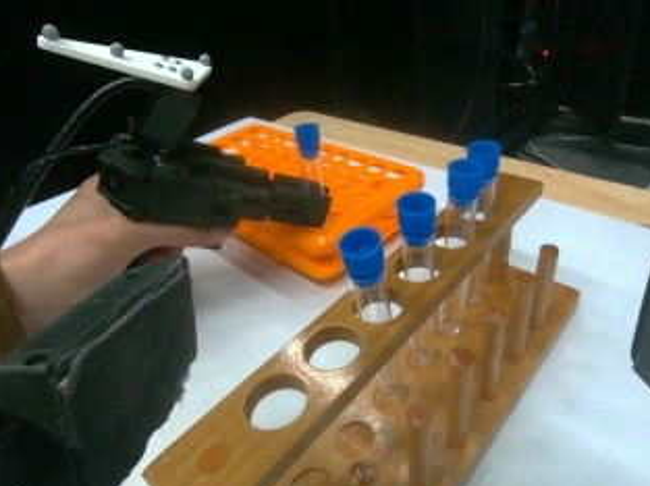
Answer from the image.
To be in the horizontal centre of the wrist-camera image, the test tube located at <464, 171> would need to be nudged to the left.
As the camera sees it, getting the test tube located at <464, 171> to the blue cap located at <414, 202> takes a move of 1 inch to the left, 1 inch down and 1 inch back.
